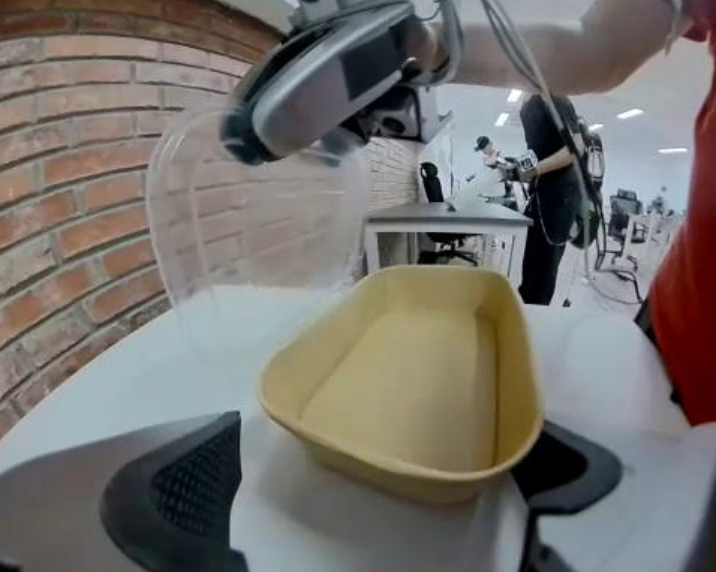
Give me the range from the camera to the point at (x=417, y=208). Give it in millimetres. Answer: 1297 millimetres.
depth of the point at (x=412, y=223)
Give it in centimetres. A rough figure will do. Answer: Somewhere near 104 centimetres.
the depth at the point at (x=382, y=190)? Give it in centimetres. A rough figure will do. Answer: The camera is 148 centimetres from the point at (x=382, y=190).
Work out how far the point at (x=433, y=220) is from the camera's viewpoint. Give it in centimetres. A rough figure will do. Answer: Maybe 98 centimetres.
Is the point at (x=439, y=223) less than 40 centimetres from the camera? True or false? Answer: false
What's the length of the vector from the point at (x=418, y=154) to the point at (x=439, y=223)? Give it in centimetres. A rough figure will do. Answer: Roughly 201 centimetres.
